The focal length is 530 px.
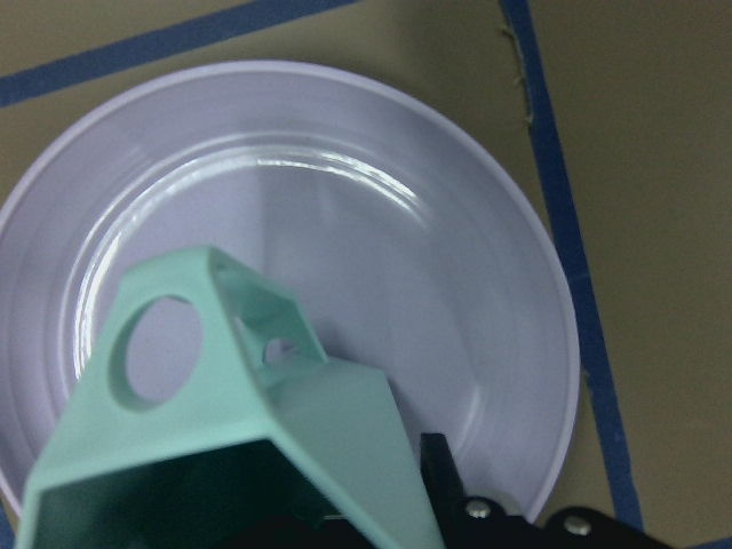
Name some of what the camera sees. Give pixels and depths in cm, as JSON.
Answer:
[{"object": "plate", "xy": [423, 219], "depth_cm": 18.2}, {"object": "cup", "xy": [246, 429], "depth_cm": 8.9}]

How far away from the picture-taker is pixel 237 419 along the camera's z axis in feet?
0.293

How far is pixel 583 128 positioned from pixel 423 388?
108 millimetres

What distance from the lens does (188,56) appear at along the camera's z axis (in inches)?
7.28

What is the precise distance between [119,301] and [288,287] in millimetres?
76

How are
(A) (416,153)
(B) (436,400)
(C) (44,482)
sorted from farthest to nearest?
(B) (436,400), (A) (416,153), (C) (44,482)

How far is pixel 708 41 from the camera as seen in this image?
0.596 ft

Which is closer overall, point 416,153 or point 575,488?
point 416,153

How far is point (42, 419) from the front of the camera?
188 millimetres

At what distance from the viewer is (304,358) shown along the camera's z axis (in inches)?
7.22

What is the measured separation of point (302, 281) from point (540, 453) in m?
0.101

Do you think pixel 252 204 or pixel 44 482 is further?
pixel 252 204

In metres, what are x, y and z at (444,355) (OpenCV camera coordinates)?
(0.027, 0.028, 0.192)

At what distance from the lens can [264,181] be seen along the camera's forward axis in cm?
18.4

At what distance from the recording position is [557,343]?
0.573ft

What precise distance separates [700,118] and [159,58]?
0.190m

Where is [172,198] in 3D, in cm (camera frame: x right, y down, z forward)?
(-6.8, -2.7, 18.4)

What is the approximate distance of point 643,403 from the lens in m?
0.200
